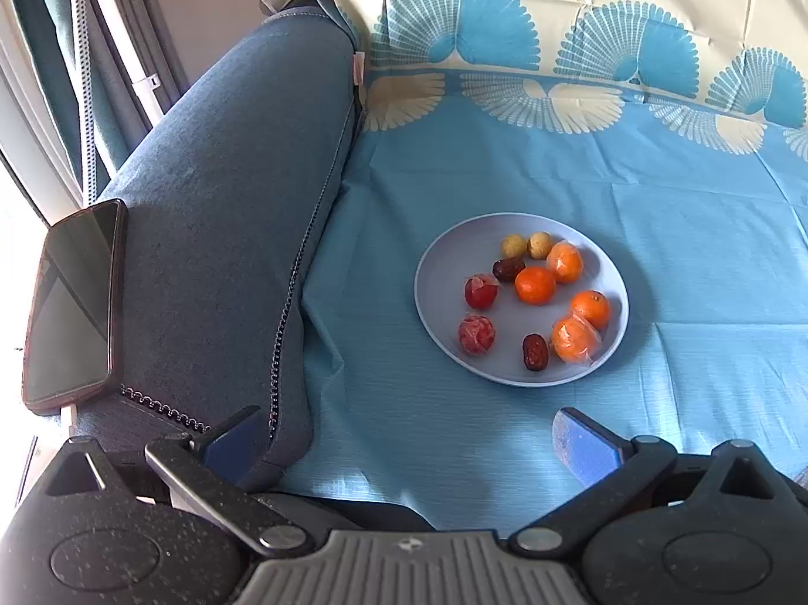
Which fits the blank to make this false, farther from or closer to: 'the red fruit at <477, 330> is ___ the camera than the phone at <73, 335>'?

closer to

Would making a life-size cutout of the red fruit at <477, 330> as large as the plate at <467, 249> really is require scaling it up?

yes

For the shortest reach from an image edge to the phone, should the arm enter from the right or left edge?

left

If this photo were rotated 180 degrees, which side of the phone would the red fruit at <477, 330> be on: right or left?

left

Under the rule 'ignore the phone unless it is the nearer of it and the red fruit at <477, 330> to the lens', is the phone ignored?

no

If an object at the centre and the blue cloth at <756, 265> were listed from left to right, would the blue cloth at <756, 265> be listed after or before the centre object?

after

